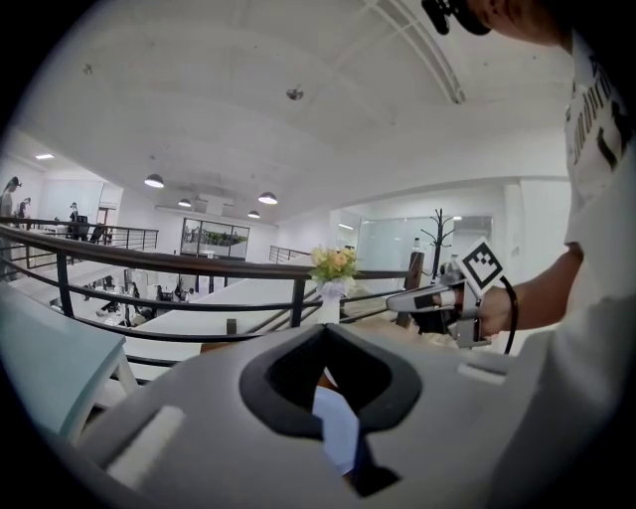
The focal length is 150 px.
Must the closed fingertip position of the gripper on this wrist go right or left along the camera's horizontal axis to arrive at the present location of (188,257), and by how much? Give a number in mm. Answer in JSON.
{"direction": "left", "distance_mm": 586}

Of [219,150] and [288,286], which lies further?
[219,150]

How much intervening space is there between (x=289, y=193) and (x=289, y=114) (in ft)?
9.893

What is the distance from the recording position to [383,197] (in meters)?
2.318

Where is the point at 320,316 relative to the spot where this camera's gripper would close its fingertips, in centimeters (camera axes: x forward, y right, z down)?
(49.0, -1.1, 21.4)

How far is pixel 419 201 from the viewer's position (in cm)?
327.7

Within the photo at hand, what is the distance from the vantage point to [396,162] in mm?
2003

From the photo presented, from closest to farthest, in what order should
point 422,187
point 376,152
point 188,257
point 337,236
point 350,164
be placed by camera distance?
point 188,257
point 422,187
point 376,152
point 350,164
point 337,236

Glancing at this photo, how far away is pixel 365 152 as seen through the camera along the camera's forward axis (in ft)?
8.276

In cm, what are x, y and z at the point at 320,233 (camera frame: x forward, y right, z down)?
(413.1, -1.7, -55.1)

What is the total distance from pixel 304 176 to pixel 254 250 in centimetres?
379.9

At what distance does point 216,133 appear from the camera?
247.1 cm

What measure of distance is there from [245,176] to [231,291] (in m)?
4.046

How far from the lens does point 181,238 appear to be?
4.888 m

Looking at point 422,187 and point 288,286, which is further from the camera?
point 288,286

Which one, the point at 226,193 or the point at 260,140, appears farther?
the point at 226,193

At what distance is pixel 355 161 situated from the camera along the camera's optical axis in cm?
273.0

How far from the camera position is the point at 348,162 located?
288.7 cm

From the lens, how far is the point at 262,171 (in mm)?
4099

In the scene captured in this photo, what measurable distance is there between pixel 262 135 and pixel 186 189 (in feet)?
13.612

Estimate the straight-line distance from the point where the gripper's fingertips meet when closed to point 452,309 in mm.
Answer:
214

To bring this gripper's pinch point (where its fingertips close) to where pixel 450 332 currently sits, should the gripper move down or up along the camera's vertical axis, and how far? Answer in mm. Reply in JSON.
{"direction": "down", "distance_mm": 73}

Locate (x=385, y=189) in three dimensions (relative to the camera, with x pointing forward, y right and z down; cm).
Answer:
(217.0, 101.3, -100.9)

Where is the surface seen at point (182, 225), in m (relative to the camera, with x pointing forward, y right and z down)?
(4.885, -5.781, -1.159)

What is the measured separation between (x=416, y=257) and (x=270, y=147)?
12.812 feet

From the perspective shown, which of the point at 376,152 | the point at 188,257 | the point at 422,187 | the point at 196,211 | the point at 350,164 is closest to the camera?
the point at 188,257

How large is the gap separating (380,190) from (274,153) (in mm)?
2882
